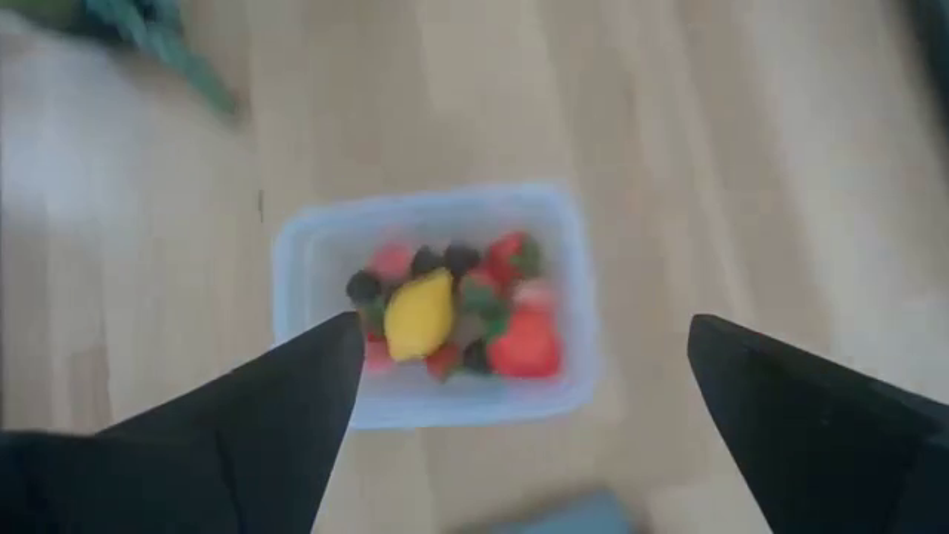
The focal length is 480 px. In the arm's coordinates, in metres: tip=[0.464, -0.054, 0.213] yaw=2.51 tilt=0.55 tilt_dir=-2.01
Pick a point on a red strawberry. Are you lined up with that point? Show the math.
Red strawberry: pixel (525, 346)
Going straight down, the gripper lands at: (528, 353)
Gap right in the picture ≈ -0.002 m
Gap up in the picture ≈ 0.004 m
Picture right, in the arm's axes = (cos(yaw), sin(yaw)) = (cos(2.51), sin(2.51)) = (-0.807, 0.590)
Picture up, in the arm's axes = (-sin(yaw), cos(yaw)) = (-0.590, -0.807)
Move = gap right × picture right + gap up × picture up = -0.002 × (-0.807, 0.590) + 0.004 × (-0.590, -0.807) = (-0.001, -0.004) m
New position = tip + move = (0.464, -0.054) + (-0.001, -0.004) = (0.463, -0.058) m
Distance to move = √((-0.001)² + (-0.004)²) = 0.004 m
Lined up (within 0.02 m)? 0.004 < 0.02, so yes
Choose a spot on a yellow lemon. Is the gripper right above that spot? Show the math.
Yellow lemon: pixel (420, 312)
Going straight down, the gripper lands at: (528, 353)
Gap right in the picture ≈ -0.066 m
Gap up in the picture ≈ 0.025 m
Picture right, in the arm's axes = (cos(yaw), sin(yaw)) = (cos(2.51), sin(2.51)) = (-0.807, 0.590)
Picture up, in the arm's axes = (-sin(yaw), cos(yaw)) = (-0.590, -0.807)
Move = gap right × picture right + gap up × picture up = -0.066 × (-0.807, 0.590) + 0.025 × (-0.590, -0.807) = (0.039, -0.059) m
New position = tip + move = (0.464, -0.054) + (0.039, -0.059) = (0.503, -0.113) m
Distance to move = √(0.039² + (-0.059)²) = 0.071 m
Lined up (within 0.02 m)? 0.071 ≥ 0.02, so no
